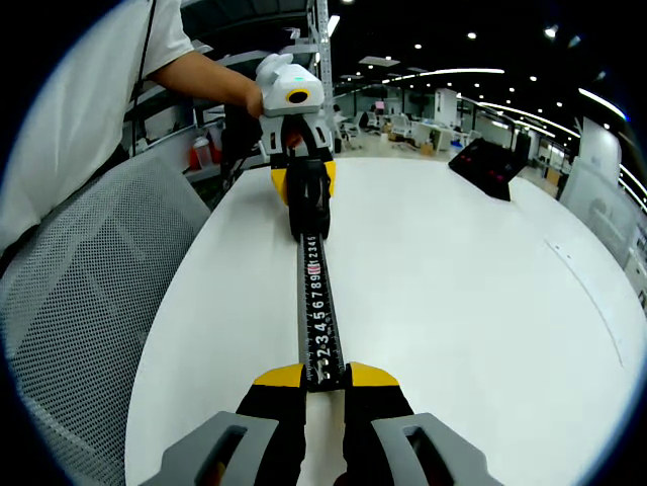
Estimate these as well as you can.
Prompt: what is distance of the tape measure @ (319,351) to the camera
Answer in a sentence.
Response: From the lens, the tape measure @ (319,351) is about 124 mm away.

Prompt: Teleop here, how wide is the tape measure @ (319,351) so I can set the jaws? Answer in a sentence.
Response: To fit around the tape measure @ (319,351), the fingers should spread 26 mm.

